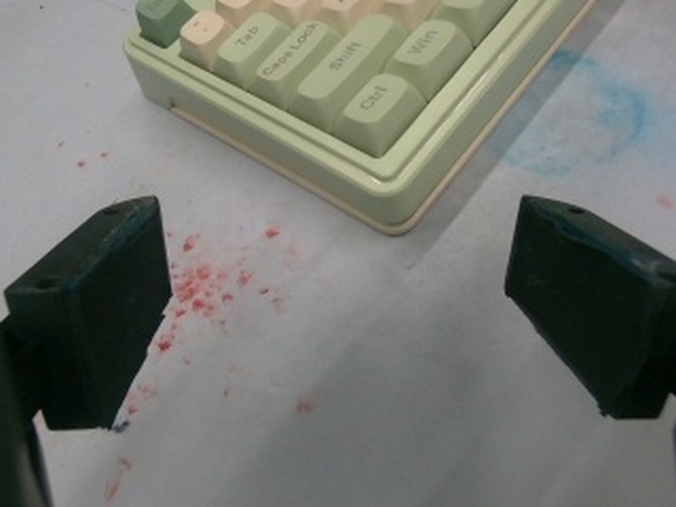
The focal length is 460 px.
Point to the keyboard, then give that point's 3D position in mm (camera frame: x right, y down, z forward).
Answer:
(332,96), at (-2, -46, 133)

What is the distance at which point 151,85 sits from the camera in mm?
189

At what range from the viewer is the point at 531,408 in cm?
11.0

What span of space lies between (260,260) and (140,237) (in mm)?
62

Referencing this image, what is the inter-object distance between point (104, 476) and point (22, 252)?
10.7 centimetres

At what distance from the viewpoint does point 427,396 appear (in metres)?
0.117

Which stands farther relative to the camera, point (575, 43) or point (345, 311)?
point (575, 43)

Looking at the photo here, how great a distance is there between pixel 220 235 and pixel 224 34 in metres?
0.071

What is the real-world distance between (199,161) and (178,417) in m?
0.097

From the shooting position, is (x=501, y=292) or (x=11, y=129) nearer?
(x=501, y=292)

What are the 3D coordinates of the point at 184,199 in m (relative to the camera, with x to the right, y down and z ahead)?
(-0.059, -0.021, 0.172)

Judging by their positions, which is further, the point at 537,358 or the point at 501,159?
the point at 501,159

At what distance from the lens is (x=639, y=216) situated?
123 millimetres

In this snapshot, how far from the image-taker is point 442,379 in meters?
0.118

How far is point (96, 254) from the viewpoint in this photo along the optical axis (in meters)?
0.076

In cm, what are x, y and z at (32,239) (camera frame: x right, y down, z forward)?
(-12.9, -0.6, 18.6)

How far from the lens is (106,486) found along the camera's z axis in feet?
0.419

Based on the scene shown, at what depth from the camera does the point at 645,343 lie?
0.236 feet
